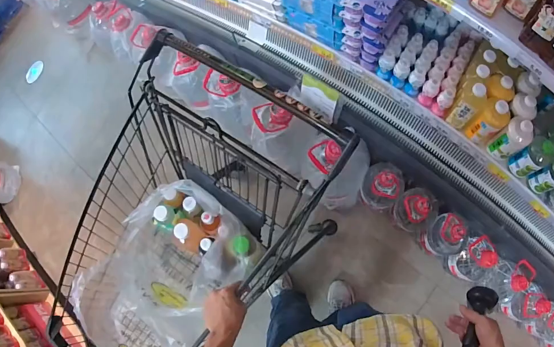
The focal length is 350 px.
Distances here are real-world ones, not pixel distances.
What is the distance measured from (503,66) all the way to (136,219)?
118.8 cm

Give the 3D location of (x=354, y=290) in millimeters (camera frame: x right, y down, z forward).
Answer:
(309, 461, 1310)

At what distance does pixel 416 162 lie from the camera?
1151 millimetres

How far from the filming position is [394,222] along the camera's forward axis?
1.292m

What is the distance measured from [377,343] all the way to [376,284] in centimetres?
86.8

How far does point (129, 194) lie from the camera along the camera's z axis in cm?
85.3

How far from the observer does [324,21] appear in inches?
41.51

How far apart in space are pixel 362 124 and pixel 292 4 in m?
0.486

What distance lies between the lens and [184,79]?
1276mm

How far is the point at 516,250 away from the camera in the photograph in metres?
1.013

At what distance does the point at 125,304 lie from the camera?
39.19 inches

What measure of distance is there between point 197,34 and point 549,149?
134.9 centimetres

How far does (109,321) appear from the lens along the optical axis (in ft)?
3.055

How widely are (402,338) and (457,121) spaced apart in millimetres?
748

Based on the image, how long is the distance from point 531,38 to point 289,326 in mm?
907

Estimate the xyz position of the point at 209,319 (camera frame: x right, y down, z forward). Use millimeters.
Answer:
(-131, 274, 617)

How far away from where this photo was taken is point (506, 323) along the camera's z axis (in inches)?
45.37

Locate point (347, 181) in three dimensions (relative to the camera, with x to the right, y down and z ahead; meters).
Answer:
(0.257, 0.029, 1.255)
